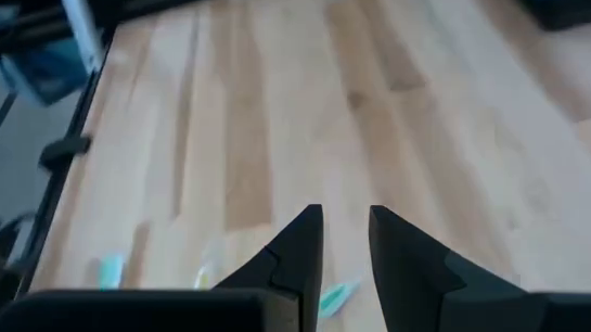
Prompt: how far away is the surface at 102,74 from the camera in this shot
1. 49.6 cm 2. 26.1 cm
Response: 1

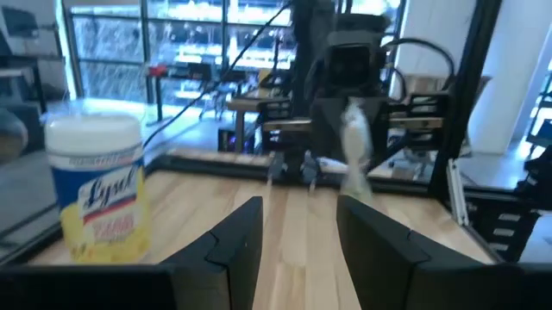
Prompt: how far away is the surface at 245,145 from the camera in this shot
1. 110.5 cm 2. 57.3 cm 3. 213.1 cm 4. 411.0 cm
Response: 3

